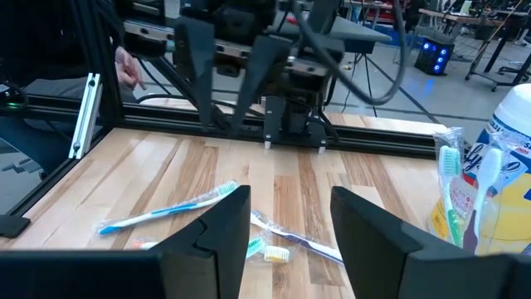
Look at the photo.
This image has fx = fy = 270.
Is the end effector offset to the left relative to the white toothbrush @ (489, 170)? (Y/N)
Answer:
Y
Looking through the camera, how would the green toothbrush @ (449, 154) have to move, left/right, up/down and forward/back, to end up at the white toothbrush @ (489, 170)?
Answer:
4 mm right, 13 mm down, 43 mm back
